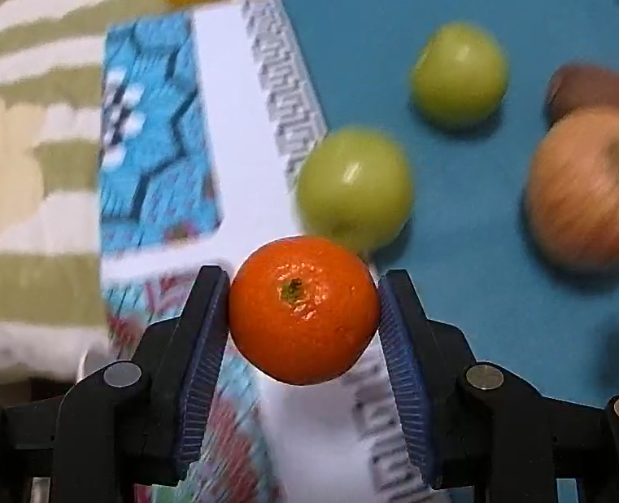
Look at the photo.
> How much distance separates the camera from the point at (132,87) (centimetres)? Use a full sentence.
Seen from the camera, the point at (132,87) lies at a depth of 28.9 centimetres.
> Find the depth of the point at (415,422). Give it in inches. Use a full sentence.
Relative to the camera, the point at (415,422) sits at a depth of 3.3 inches.
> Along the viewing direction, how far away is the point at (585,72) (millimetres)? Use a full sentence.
The point at (585,72) sits 227 millimetres from the camera.
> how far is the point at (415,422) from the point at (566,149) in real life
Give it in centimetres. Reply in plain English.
Straight-line distance, the point at (566,149) to the point at (415,422): 14.9 centimetres.
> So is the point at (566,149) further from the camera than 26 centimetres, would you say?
no
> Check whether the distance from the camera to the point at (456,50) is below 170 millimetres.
no
